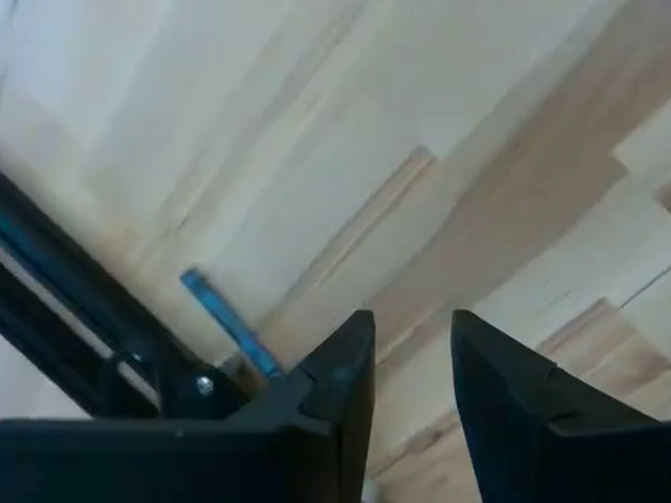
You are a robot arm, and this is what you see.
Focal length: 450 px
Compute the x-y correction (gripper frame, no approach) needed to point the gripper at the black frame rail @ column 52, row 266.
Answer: Left by 0.189 meters, down by 0.035 meters.
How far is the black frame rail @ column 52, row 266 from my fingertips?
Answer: ~0.234 meters.
